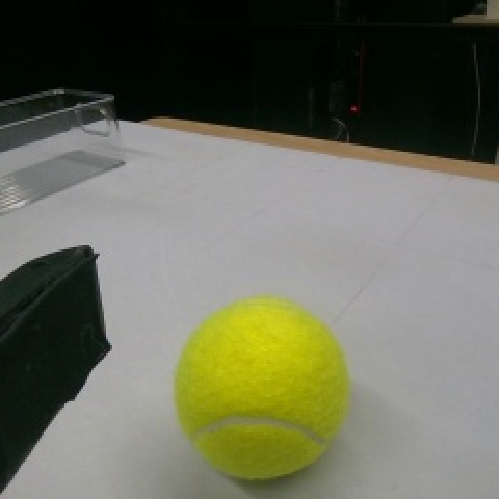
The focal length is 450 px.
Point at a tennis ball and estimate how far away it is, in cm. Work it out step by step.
Pixel: (260, 379)
Opposite edges: (210, 460), (312, 316)
Apparent size = sqrt((312 - 210)**2 + (460 - 316)**2) = 176 px
Real size ~ 6.1 cm
Distance = focal length * real size / apparent size = 450 * 6.1 / 176 = 15.6 cm
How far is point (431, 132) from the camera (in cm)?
162.6
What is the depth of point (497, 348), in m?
0.233
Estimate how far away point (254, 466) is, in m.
0.152
